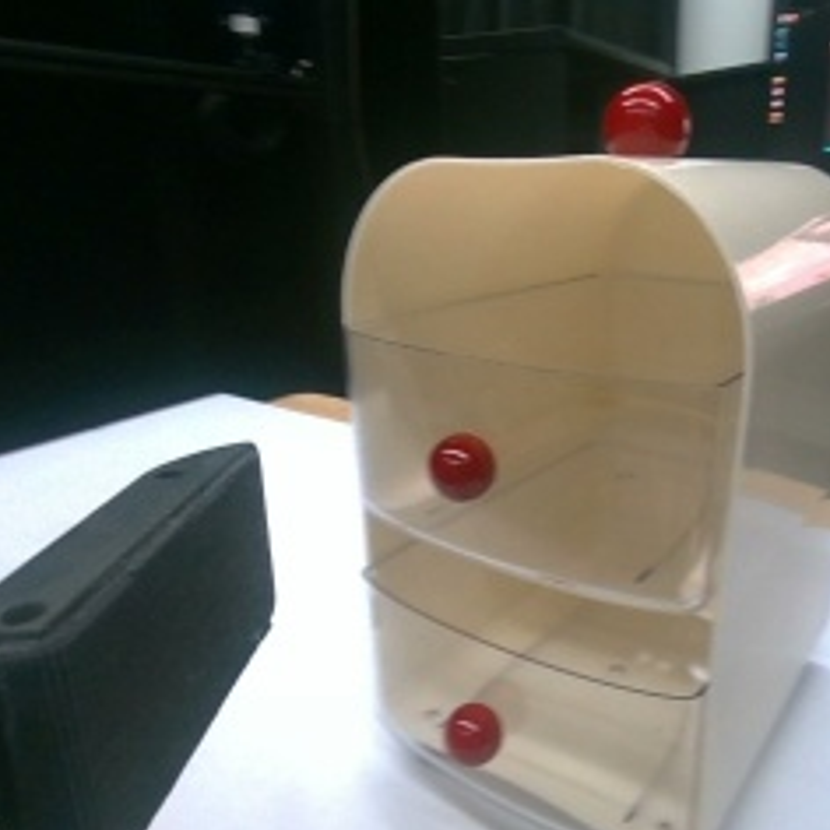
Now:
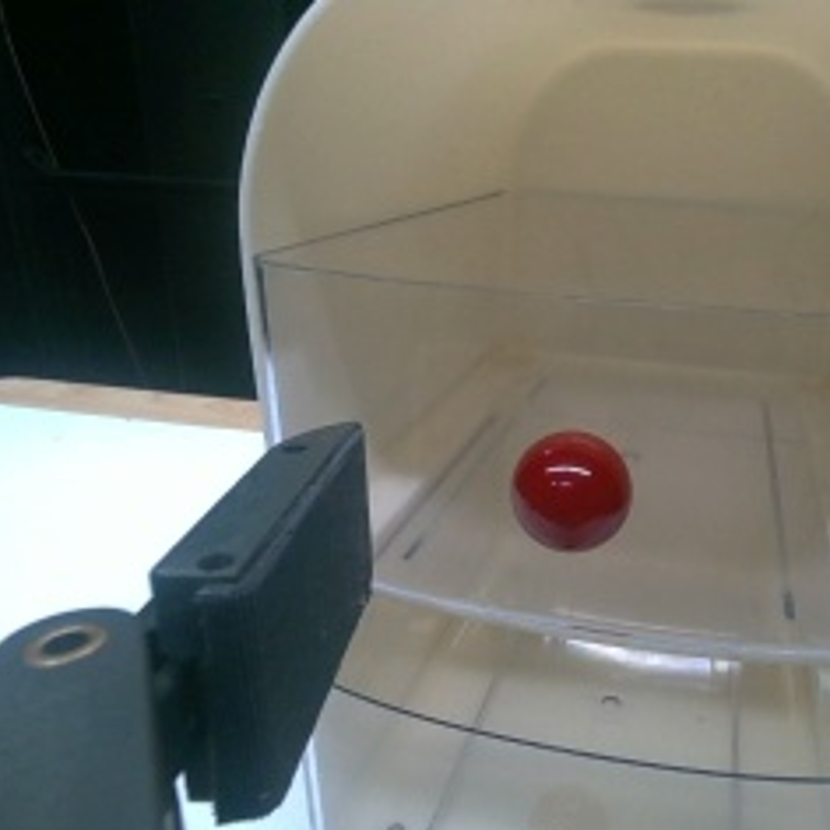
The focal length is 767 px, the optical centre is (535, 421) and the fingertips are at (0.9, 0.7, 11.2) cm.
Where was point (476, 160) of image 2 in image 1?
[561, 254]
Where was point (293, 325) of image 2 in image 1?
[377, 373]
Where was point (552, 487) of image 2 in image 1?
[444, 462]
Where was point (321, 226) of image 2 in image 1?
[404, 305]
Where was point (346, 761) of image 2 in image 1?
[408, 661]
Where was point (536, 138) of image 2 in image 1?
[623, 236]
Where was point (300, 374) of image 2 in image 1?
[378, 403]
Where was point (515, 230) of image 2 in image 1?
[604, 302]
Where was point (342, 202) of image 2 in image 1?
[422, 290]
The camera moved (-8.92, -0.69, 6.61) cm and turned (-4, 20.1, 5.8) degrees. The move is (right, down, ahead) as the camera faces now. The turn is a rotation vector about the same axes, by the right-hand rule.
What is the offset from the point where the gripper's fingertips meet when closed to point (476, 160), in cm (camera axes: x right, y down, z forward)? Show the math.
In image 1: (561, 254)
Lens distortion: small
Corrected for the turn = (561, 254) rotated by (4, -20.1, -5.8) degrees = (260, 198)
Parallax in x = 260 - 476 = -216 px
Pixels from centre = 260 - 535 = -275 px
Depth = (focal length * move right - pixels from centre * move ahead) / parallax = (767 * (-8.92) - (-275) * 6.61) / (-216) = (-6841.64 - (-1817.75)) / (-216) = -5023.89 / (-216) = 23.3 cm
Right of the camera = (x - centre x) * depth / focal length = (476 - 535) * 23.3 / 767 = -1.8 cm
Down from the camera = (y - centre y) * depth / focal length = (160 - 421) * 23.3 / 767 = -7.9 cm
From the fingertips = (right, down, depth) - fingertips = (-1.8, -7.9, 23.3) - (0.9, 0.7, 11.2) = (-2.7, -8.6, 12.1) cm
Would the fingertips close on that exact spot? no
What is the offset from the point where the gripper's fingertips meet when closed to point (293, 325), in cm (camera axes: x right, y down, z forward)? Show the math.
In image 1: (377, 373)
Lens distortion: small
Corrected for the turn = (377, 373) rotated by (4, -20.1, -5.8) degrees = (51, 341)
Parallax in x = 51 - 293 = -242 px
Pixels from centre = 51 - 535 = -484 px
Depth = (focal length * move right - pixels from centre * move ahead) / parallax = (767 * (-8.92) - (-484) * 6.61) / (-242) = (-6841.64 - (-3199.24)) / (-242) = -3642.4 / (-242) = 15.1 cm
Right of the camera = (x - centre x) * depth / focal length = (293 - 535) * 15.1 / 767 = -4.8 cm
Down from the camera = (y - centre y) * depth / focal length = (325 - 421) * 15.1 / 767 = -1.9 cm
From the fingertips = (right, down, depth) - fingertips = (-4.8, -1.9, 15.1) - (0.9, 0.7, 11.2) = (-5.7, -2.6, 3.9) cm
Would the fingertips close on that exact spot? no
